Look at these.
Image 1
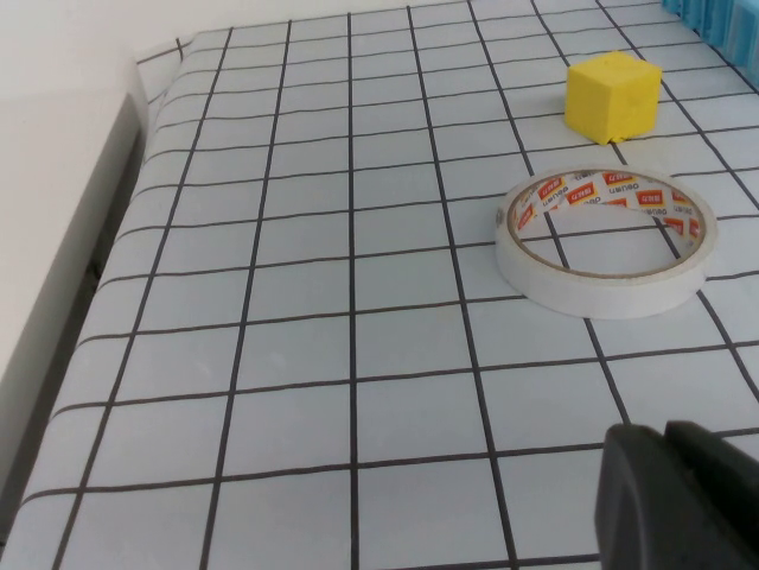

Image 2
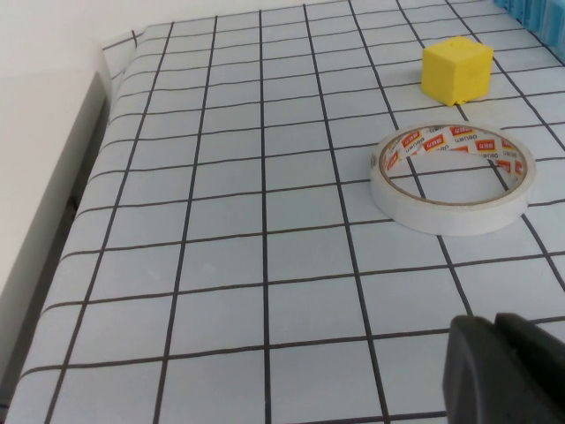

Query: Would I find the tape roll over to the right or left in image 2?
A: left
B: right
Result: B
